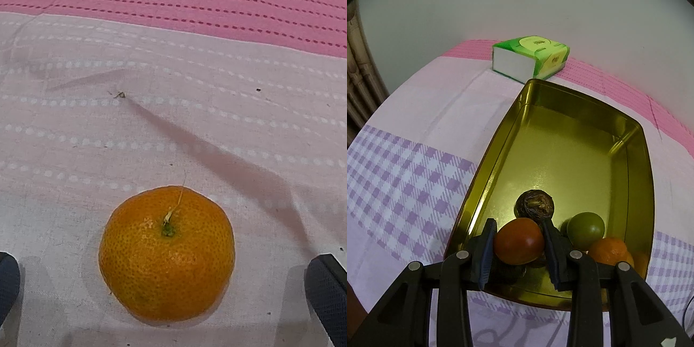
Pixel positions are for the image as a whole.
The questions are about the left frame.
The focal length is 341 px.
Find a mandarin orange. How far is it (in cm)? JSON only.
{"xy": [168, 253], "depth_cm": 8.9}
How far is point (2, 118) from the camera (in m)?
0.150
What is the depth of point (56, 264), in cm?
11.1
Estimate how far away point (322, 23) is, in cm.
20.7
